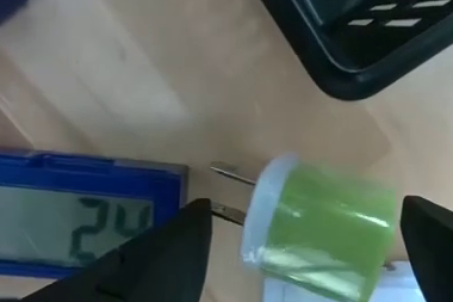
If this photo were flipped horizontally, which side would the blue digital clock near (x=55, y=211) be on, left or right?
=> Right.
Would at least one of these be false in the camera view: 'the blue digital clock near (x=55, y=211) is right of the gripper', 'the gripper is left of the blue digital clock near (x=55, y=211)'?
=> Yes.
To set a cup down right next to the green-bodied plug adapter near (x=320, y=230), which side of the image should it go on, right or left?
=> Right.
